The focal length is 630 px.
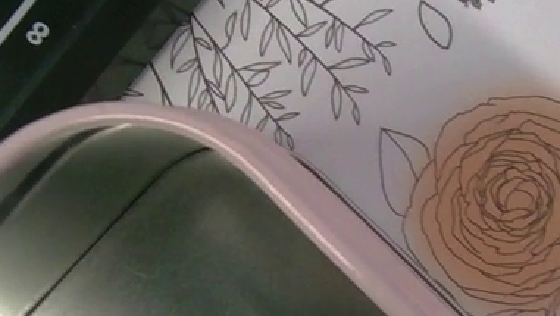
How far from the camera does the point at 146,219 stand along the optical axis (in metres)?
0.113

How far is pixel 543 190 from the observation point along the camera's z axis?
0.109 meters

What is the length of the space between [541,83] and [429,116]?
21 millimetres

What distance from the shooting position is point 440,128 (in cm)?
11.2

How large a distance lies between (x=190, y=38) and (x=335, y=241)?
70 millimetres

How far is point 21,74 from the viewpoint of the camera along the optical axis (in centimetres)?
10.4

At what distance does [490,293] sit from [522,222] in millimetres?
14

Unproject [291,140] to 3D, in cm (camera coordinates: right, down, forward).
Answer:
(0.2, -0.3, 11.5)

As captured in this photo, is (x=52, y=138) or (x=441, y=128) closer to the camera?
(x=52, y=138)

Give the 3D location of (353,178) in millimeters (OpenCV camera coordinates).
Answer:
(13, 4, 113)

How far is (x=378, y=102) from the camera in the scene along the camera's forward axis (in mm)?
114

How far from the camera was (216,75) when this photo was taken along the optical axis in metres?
0.117

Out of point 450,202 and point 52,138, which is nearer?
point 52,138

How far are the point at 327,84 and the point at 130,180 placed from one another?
3.8cm

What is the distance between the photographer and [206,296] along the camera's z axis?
0.111 metres

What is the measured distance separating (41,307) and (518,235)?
0.086 metres

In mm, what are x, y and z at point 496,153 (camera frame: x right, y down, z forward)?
(39, -1, 111)

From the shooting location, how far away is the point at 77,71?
10.4 cm

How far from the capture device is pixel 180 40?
0.118m

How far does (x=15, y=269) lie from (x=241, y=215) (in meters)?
0.042

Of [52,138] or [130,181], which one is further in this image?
[130,181]
